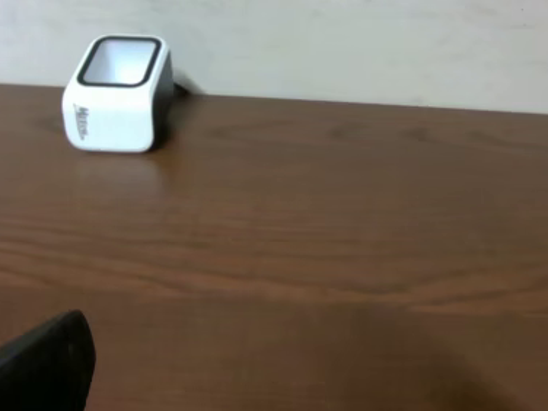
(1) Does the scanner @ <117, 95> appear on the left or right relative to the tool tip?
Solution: Left
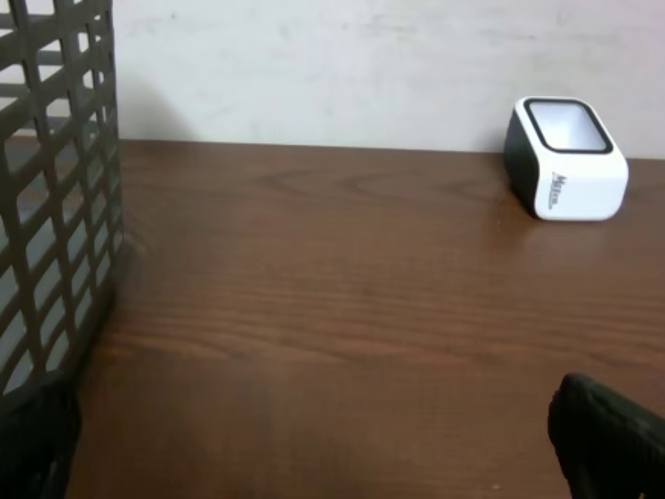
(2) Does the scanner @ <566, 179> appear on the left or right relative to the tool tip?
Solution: Right
